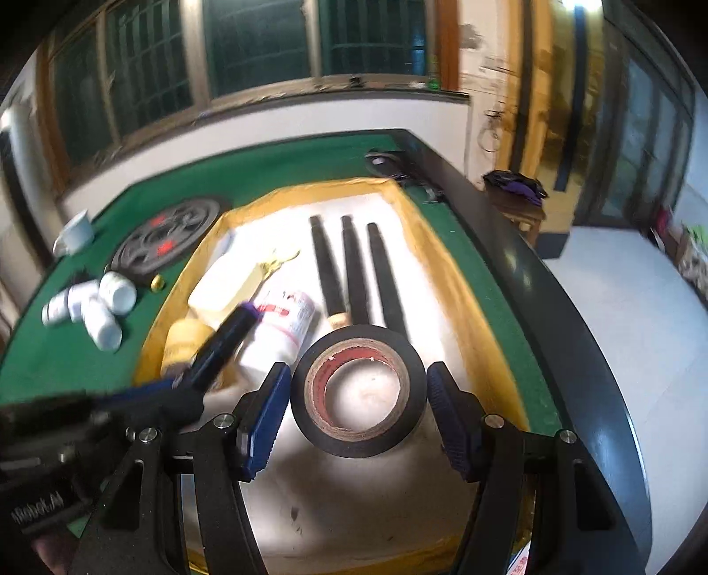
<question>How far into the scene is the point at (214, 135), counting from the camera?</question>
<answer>42.4 inches, roughly.</answer>
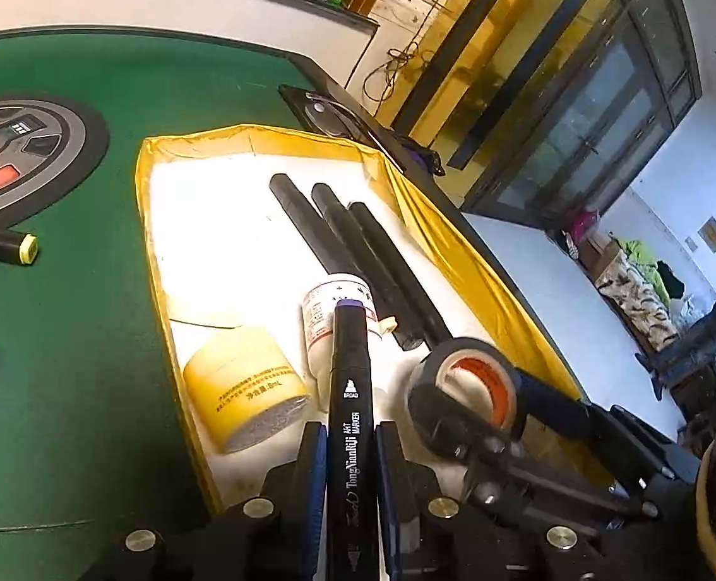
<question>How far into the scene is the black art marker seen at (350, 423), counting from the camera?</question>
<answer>4.5 inches, roughly.</answer>
